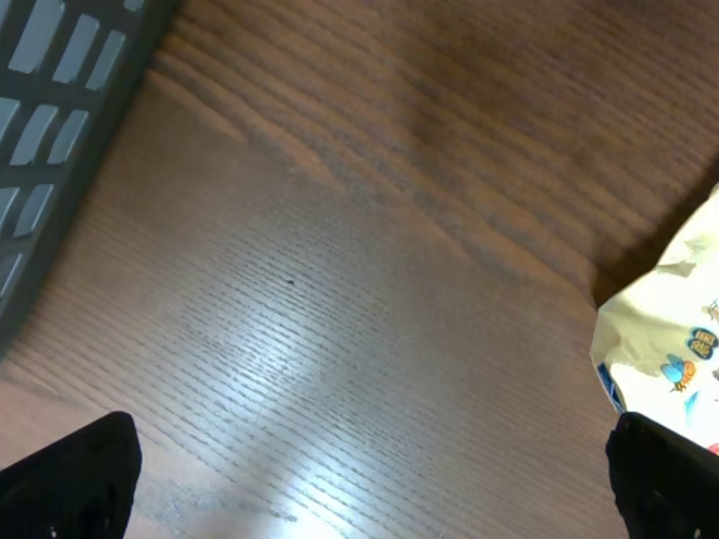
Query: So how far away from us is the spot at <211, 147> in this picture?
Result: About 25.5 centimetres.
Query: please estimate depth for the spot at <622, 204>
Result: About 24.2 centimetres.
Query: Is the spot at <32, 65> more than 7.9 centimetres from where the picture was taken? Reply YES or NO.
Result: YES.
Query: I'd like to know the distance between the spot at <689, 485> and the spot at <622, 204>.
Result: About 20.1 centimetres.
